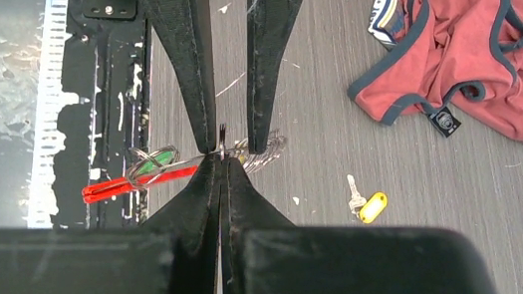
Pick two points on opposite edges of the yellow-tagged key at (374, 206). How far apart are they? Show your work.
Real size: about 4.9 cm
Edge pixels: (361, 220), (386, 195)
Size in pixels = sqrt((386 - 361)^2 + (220 - 195)^2) = 35 px
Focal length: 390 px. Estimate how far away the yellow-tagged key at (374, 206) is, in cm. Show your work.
Distance = focal length * real size / size in pixels = 390 * 4.9 / 35 = 54.6 cm
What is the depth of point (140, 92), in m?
0.507
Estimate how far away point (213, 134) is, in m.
0.138
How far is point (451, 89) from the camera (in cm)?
54.9
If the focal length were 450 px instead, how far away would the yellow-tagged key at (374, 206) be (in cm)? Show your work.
Distance = focal length * real size / size in pixels = 450 * 4.9 / 35 = 63.0 cm
